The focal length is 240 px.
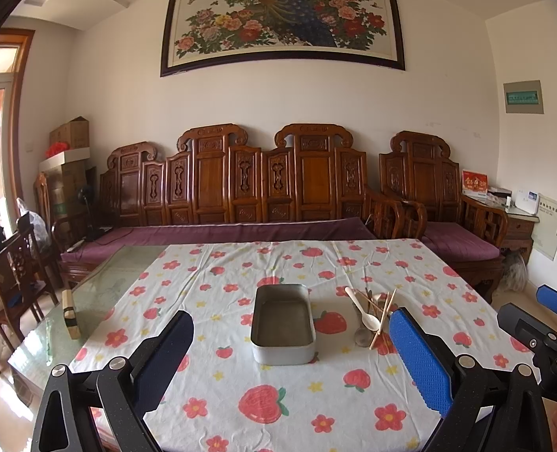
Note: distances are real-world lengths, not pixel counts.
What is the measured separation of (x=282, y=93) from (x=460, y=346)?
5.482ft

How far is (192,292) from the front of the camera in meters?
0.648

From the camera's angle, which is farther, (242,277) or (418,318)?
(242,277)

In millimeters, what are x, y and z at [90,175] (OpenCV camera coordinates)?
(-1664, -476, 1636)

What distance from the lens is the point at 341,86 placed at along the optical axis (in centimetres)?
145.3

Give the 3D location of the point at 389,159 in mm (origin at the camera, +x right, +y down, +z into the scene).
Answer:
(766, -474, 1530)

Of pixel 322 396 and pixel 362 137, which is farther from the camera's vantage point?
pixel 362 137

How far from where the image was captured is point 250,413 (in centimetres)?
30.3

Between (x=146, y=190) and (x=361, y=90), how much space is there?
5.664 ft

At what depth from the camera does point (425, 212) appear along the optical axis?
39.66 inches

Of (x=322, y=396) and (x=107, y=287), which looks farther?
(x=107, y=287)

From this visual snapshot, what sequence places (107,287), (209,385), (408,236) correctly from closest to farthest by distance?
1. (209,385)
2. (107,287)
3. (408,236)

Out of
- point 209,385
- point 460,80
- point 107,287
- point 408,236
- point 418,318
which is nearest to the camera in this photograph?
point 209,385

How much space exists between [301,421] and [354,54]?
1931mm

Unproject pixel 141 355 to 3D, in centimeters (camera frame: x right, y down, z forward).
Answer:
(-5.2, 4.7, 7.0)

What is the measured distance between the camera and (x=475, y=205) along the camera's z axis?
4.200 feet

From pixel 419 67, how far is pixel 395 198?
1146mm

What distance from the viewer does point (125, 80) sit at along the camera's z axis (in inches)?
57.52

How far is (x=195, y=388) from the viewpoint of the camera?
347mm

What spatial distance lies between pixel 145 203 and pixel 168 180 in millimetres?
259

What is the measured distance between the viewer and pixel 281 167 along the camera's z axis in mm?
1580

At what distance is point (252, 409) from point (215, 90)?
5.880 ft

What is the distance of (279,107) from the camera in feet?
5.016
